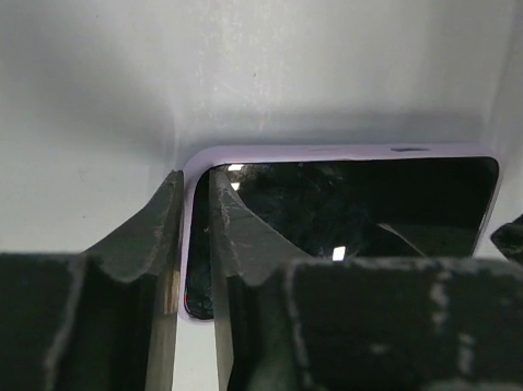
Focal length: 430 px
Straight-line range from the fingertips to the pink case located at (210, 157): 11mm.
